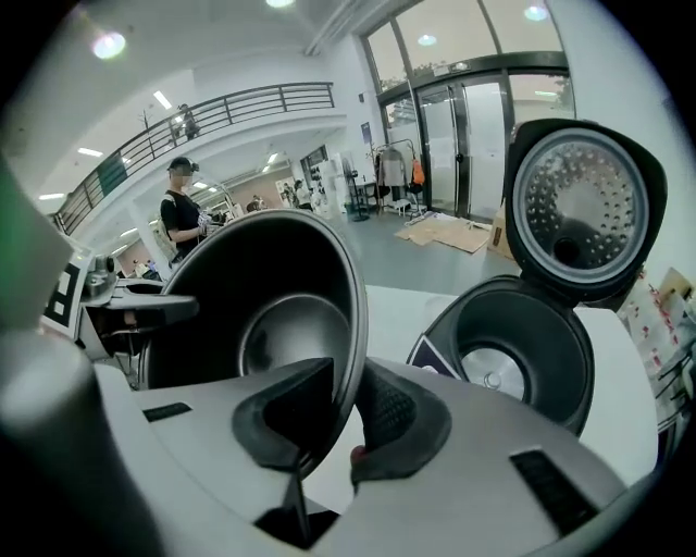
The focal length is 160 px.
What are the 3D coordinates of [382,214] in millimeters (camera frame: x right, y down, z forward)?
(839, -1376, 3584)

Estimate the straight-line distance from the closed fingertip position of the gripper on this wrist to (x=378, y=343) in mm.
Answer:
346

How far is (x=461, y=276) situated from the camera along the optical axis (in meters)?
1.55

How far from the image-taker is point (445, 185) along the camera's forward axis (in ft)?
8.42

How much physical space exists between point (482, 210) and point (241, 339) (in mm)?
3429

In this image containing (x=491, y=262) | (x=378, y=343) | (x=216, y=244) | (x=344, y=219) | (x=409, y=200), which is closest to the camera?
(x=216, y=244)

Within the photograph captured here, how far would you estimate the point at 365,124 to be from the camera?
288.0cm

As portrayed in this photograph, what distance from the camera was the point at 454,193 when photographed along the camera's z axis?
249.8cm

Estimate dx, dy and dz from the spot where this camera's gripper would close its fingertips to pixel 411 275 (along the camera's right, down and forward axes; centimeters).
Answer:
(74.2, -4.5, 164.7)

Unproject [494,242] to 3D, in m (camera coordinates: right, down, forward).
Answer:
(1.896, -0.421, 1.655)

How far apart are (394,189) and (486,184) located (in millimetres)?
2075

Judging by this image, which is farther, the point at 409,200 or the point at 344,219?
the point at 344,219

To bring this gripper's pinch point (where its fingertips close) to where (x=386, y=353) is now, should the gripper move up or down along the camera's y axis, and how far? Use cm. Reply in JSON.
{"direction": "down", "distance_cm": 14.4}

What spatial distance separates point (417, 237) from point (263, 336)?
2597mm

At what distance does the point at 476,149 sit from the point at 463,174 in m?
0.48

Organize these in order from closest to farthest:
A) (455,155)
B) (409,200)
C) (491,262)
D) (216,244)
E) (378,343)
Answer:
(216,244), (378,343), (491,262), (455,155), (409,200)

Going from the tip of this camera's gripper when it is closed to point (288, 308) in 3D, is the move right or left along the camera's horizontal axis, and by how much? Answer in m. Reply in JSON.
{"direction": "left", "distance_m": 0.059}

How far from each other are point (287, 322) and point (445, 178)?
350.6cm

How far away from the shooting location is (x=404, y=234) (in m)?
2.56

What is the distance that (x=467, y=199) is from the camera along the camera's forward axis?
2.35m

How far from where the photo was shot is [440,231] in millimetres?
2390

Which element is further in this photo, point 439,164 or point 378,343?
point 439,164

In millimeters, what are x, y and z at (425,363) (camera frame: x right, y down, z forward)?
(83, 92, 148)

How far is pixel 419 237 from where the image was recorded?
2366mm

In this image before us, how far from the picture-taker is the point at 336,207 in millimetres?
4763

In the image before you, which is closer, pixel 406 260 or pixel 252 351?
pixel 252 351

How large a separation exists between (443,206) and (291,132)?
11.686ft
